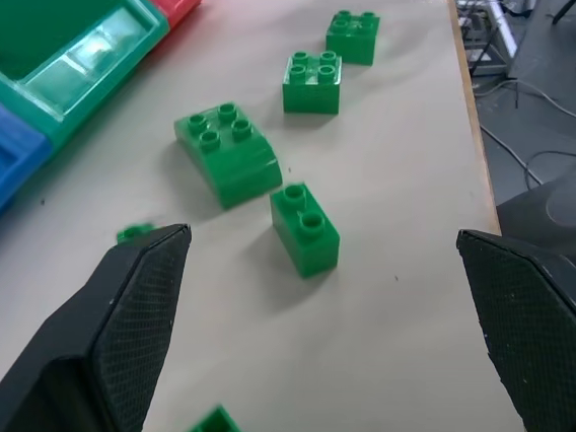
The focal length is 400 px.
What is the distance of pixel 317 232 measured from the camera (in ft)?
0.48

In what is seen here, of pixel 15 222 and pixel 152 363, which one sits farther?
pixel 15 222

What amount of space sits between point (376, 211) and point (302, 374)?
78 millimetres

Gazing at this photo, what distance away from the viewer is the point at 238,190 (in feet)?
0.60

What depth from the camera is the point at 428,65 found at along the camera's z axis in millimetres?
253

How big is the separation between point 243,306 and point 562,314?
4.17 inches

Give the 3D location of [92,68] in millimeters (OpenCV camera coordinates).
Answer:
(-97, -74, 199)

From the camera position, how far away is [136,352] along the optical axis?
0.228 ft

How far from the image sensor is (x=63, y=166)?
0.21 metres

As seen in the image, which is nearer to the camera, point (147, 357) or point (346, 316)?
point (147, 357)

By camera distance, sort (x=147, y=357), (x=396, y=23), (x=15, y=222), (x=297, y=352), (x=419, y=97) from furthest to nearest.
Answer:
(x=396, y=23) → (x=419, y=97) → (x=15, y=222) → (x=297, y=352) → (x=147, y=357)

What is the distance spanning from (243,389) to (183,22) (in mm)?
282

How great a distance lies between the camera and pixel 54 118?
0.570ft

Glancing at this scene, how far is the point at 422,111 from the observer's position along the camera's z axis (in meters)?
0.22

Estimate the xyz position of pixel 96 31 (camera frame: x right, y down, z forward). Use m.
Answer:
(-0.100, -0.096, 0.208)

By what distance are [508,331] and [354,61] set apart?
21.6cm

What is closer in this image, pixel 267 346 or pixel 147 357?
pixel 147 357

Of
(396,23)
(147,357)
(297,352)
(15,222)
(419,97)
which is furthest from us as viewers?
(396,23)

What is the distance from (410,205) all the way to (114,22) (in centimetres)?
18.6

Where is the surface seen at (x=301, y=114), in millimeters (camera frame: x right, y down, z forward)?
(8, -58, 227)

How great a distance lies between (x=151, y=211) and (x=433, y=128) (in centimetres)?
14.9

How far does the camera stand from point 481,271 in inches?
3.64

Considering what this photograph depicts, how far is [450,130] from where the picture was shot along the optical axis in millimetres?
209
